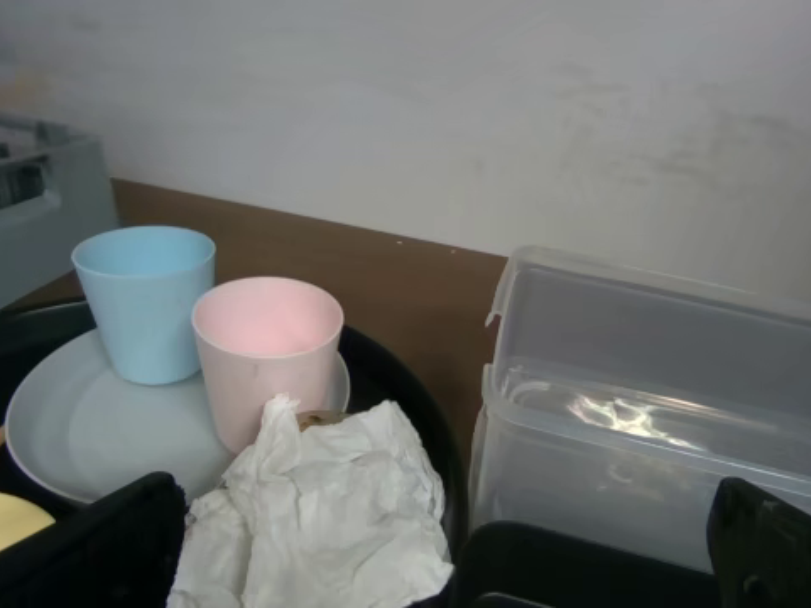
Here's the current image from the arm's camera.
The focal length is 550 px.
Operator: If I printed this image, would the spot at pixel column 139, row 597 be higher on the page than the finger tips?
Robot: No.
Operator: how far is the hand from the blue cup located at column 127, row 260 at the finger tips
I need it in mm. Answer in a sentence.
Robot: Distance from the claw tips to the blue cup is estimated at 323 millimeters.
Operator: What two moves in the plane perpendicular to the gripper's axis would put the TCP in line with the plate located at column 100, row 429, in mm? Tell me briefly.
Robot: Go 200 millimeters left and 127 millimeters down.
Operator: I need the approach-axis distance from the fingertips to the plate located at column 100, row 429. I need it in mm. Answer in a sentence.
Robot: Moving straight along its axis, the tool tip reaches the level of the plate located at column 100, row 429 after 183 millimeters.
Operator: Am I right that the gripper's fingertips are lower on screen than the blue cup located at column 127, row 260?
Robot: Yes.
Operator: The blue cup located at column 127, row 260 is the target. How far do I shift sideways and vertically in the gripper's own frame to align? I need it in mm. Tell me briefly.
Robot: Go 200 millimeters left and 47 millimeters down.
